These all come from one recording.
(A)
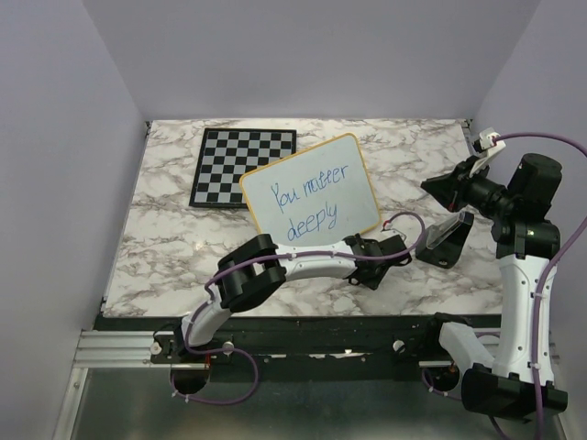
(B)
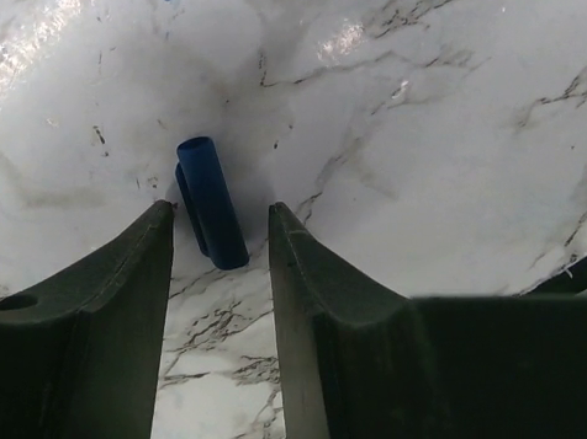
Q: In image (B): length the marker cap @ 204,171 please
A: It comes to about 1.7 in.
